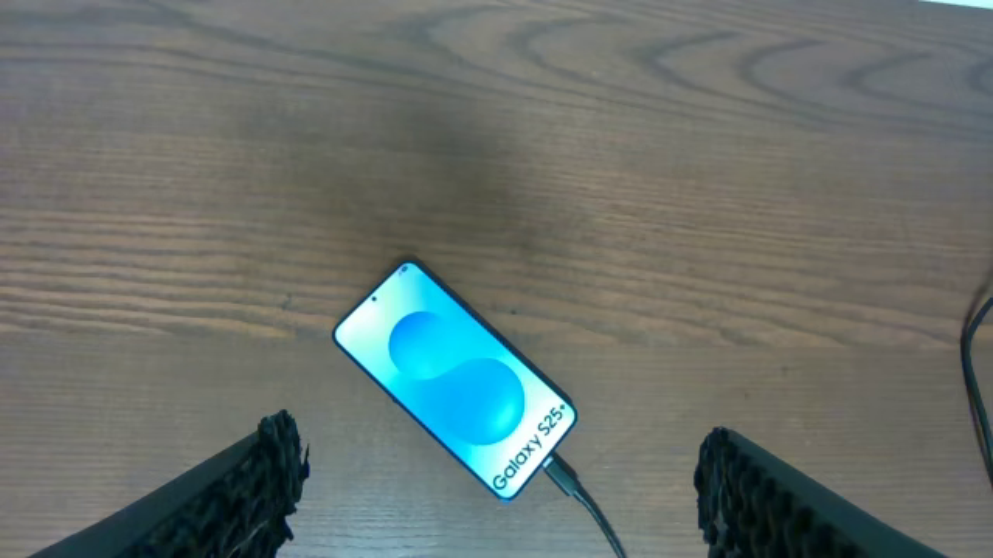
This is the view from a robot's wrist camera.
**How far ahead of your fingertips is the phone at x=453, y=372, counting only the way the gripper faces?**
Something like 20 cm.

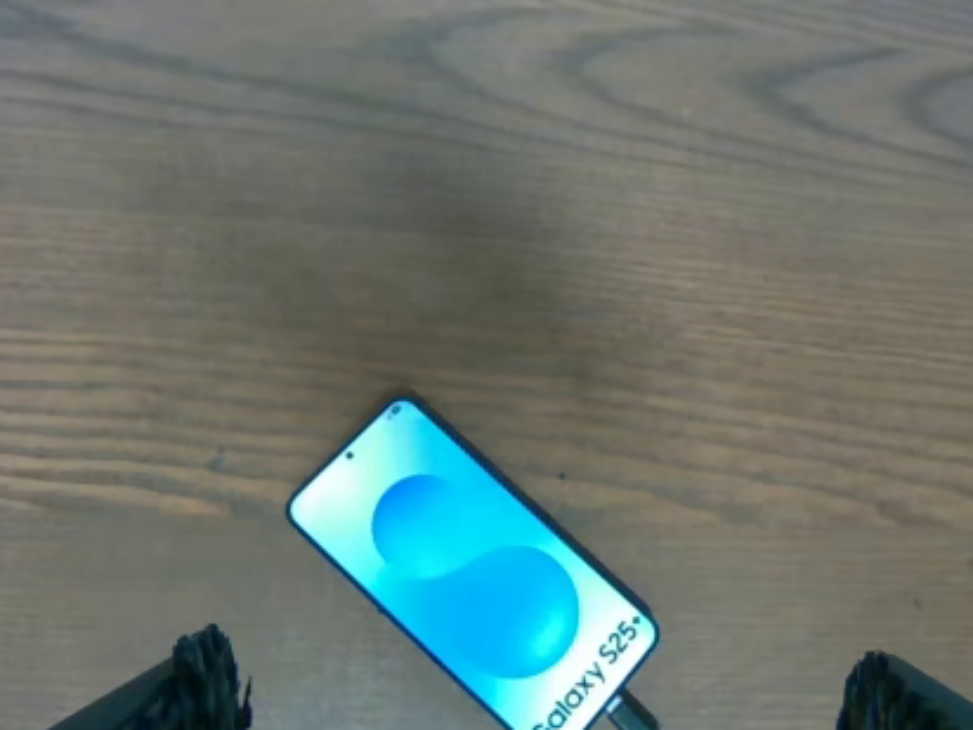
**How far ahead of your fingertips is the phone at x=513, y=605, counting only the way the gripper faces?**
Something like 19 cm.

